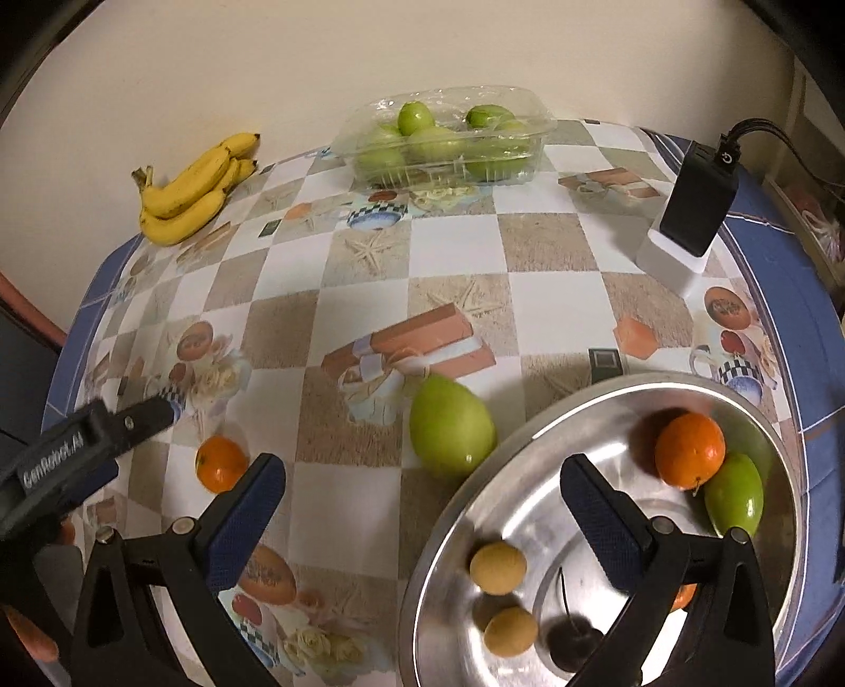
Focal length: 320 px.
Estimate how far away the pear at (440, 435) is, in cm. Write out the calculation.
Actual size ~ 3.7 cm
Endpoints: (420, 459), (475, 395)
Size in the image = sqrt((475 - 420)**2 + (459 - 395)**2) = 84 px
Distance = focal length * actual size / size in the image = 320 * 3.7 / 84 = 14.1 cm
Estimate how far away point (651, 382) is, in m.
0.123
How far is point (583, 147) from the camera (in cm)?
25.3
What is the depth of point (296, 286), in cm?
23.1
